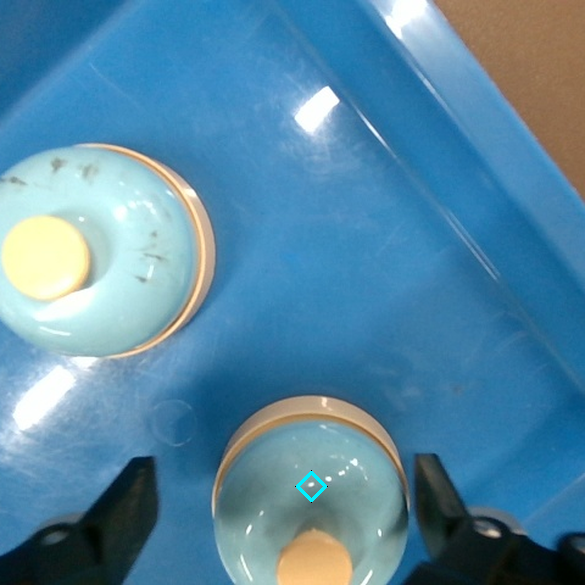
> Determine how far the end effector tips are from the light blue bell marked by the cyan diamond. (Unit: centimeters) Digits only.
3.8
